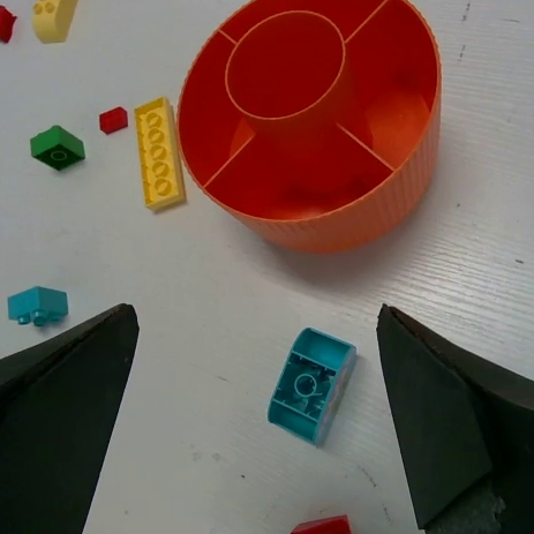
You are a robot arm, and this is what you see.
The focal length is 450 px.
**Question:** With pixel x growing to the right, is the gripper's x-coordinate larger or smaller than the tiny red brick @ (112, 120)'s in the camera image?
**Answer:** larger

**Question:** If you had to nudge the small teal brick @ (40, 305) out of the gripper's reach, which direction, left or right, in the camera frame would you nudge it?
**Answer:** left

**Question:** Sorting by position in the frame with the lowest in the image listed first, which of the small teal brick @ (40, 305) or the tiny red brick @ (112, 120) comes first?
**Answer:** the small teal brick

